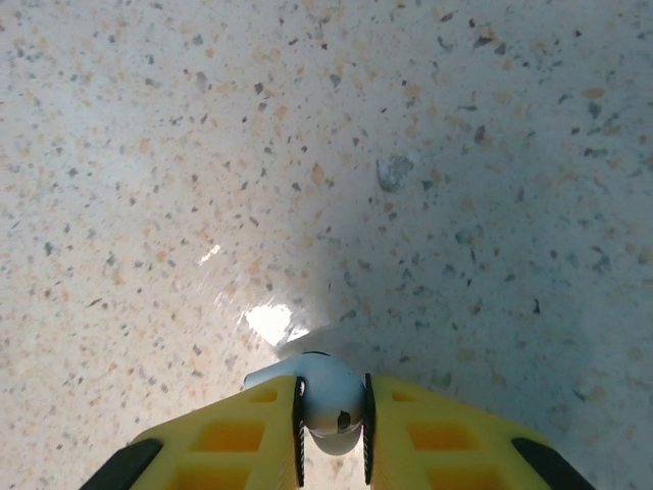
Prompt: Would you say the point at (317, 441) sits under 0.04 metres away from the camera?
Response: no

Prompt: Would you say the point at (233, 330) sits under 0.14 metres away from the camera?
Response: yes

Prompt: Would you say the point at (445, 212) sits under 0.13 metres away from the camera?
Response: yes

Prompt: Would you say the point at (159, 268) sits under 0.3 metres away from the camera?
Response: yes

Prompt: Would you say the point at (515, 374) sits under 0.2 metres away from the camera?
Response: yes

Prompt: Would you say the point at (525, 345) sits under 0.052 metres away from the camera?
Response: no

